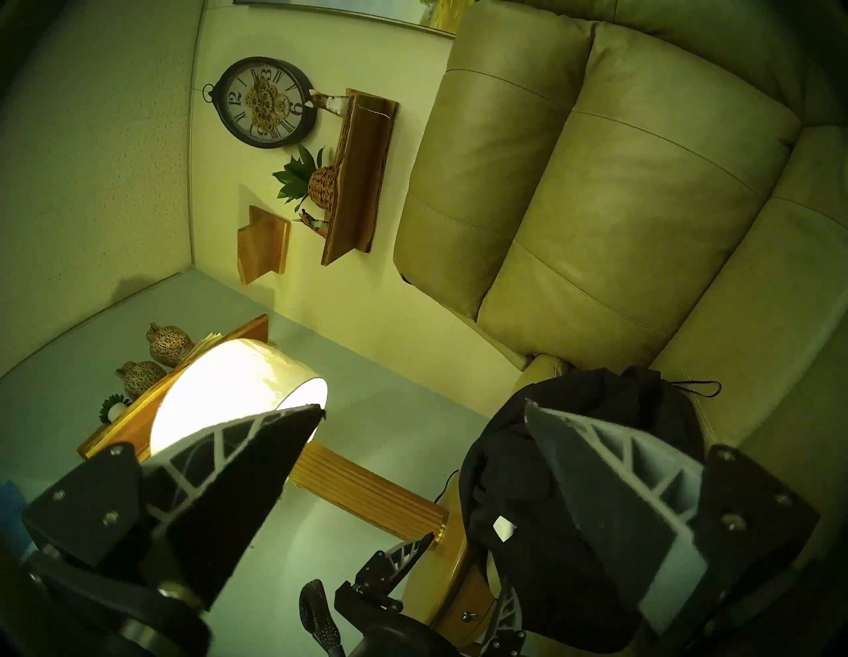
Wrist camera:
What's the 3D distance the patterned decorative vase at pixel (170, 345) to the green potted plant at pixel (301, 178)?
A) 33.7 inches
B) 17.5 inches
A
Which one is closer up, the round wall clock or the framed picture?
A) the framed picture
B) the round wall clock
A
